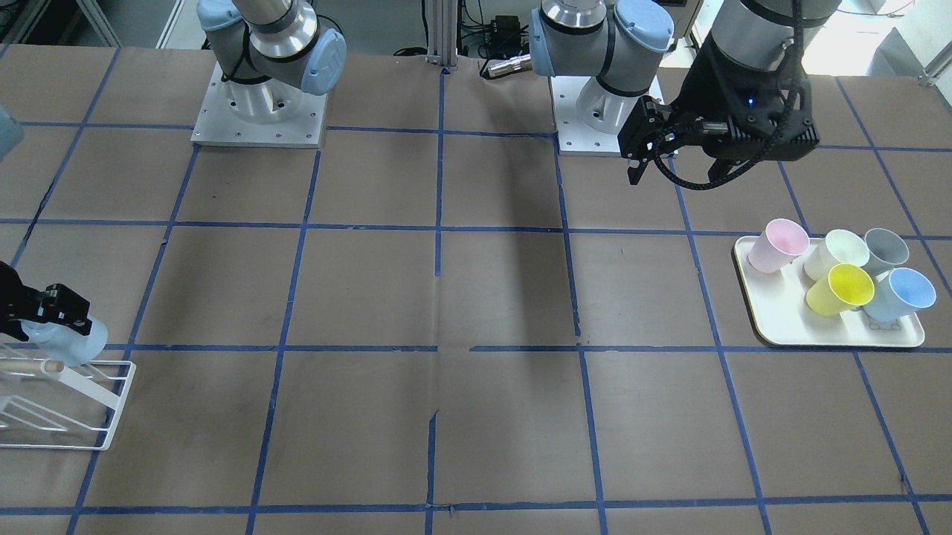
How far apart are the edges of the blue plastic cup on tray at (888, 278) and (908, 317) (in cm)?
7.1
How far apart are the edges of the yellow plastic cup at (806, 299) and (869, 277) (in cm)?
9.9
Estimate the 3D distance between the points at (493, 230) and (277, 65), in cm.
46.9
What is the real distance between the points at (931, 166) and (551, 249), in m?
0.862
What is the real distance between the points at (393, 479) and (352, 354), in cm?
20.6
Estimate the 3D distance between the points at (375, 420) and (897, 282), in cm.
90.4
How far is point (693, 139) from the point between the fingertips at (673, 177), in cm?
8.2
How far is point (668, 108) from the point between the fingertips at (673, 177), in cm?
11.0
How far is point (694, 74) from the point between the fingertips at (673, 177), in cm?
14.1
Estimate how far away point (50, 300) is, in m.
0.617
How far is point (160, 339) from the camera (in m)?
0.837
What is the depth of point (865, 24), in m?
2.624
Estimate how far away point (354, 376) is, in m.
0.827
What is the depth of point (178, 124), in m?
1.071
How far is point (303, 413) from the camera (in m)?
0.794
